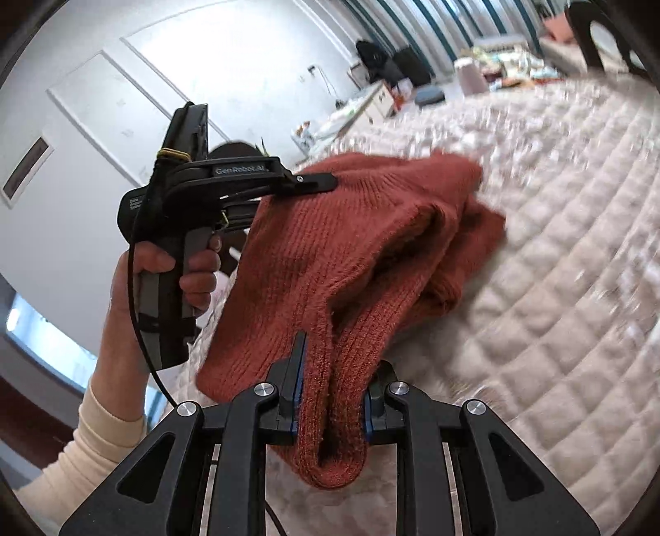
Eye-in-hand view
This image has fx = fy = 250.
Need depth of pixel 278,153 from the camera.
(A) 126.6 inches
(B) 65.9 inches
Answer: (B)
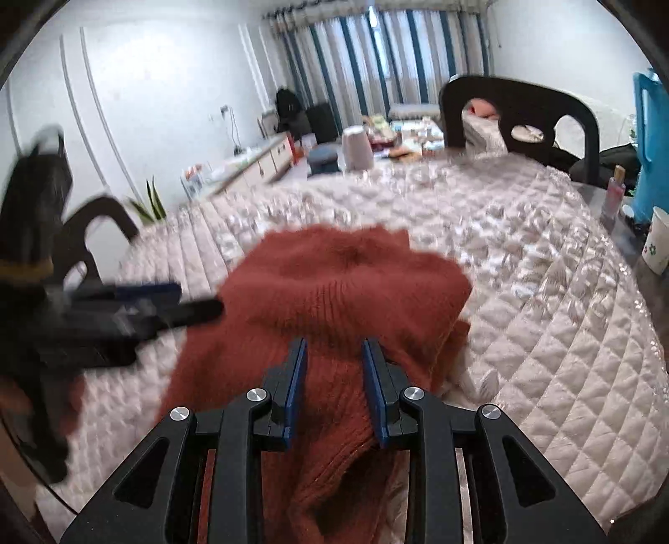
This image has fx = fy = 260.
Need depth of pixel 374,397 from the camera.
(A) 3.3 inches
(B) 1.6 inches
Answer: (A)
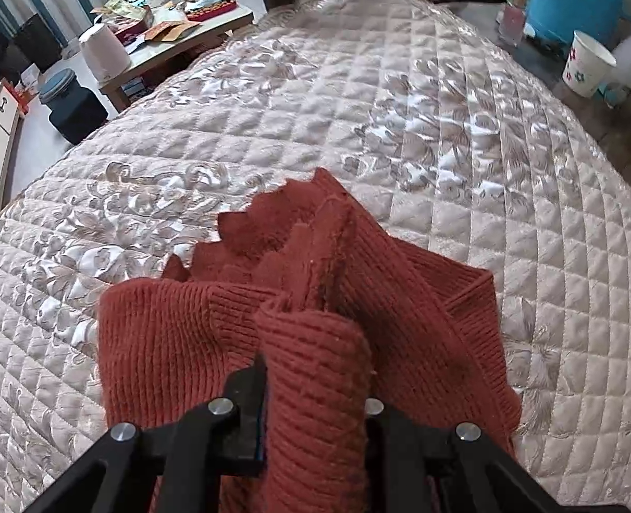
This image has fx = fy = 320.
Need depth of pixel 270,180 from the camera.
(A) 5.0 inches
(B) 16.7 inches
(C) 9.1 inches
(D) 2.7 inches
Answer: (C)
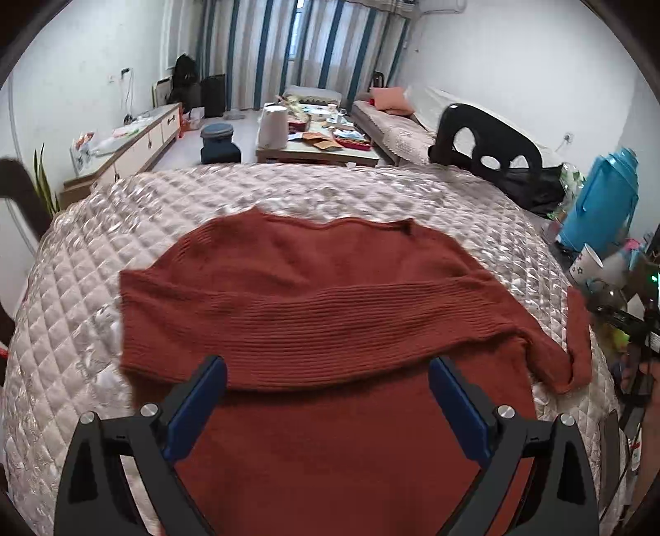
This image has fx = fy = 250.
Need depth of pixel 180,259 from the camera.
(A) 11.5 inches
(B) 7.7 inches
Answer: (B)
